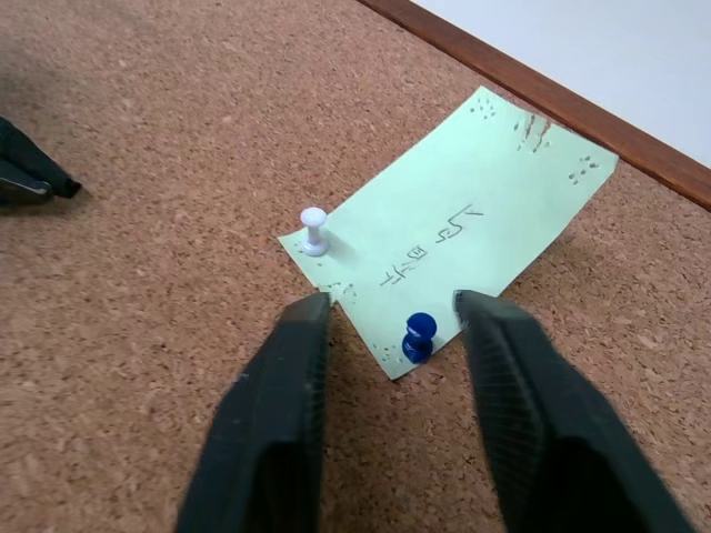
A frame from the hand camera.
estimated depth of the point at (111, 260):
12 cm
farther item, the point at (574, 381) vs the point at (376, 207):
the point at (376, 207)
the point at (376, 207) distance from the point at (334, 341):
4 cm
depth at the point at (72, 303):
11 cm
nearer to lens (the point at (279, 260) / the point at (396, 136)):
the point at (279, 260)
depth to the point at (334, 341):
11 cm
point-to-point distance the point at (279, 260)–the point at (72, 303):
5 cm
